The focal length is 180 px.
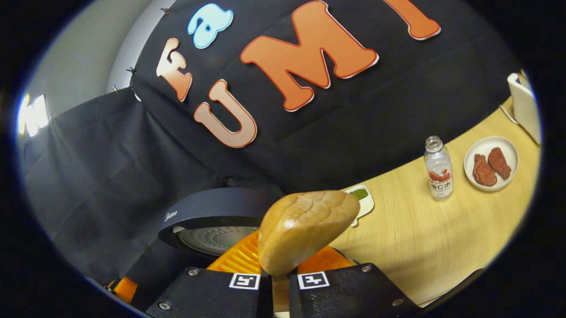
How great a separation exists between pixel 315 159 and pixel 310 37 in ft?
1.595

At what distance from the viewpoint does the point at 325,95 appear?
50.2 cm

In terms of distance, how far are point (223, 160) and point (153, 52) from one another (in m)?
0.776

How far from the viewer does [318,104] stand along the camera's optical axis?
528 millimetres

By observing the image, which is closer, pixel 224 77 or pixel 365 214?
pixel 365 214

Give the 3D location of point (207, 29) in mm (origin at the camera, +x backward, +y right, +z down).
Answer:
(-452, -290, -560)

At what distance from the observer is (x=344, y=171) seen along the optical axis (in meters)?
0.651

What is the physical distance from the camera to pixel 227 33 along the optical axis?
450mm

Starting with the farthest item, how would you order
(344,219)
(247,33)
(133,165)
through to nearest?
(133,165), (247,33), (344,219)

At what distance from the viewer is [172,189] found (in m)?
0.718

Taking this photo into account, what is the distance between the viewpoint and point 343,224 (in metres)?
0.069

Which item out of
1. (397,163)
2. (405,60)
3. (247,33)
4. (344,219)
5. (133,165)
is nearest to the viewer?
(344,219)

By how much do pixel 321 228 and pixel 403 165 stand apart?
2.032 feet

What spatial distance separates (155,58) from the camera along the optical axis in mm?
576

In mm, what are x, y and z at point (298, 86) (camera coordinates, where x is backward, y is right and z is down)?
(-508, 50, -257)

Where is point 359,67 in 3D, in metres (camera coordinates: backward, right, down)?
(-0.409, 0.225, -0.295)

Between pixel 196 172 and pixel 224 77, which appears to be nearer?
pixel 224 77

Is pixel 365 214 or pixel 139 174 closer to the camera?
pixel 365 214

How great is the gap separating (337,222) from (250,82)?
596 mm

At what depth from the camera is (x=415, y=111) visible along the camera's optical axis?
0.419m

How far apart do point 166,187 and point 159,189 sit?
4.9 cm

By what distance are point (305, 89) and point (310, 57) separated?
11.5 centimetres

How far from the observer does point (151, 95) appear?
0.708m
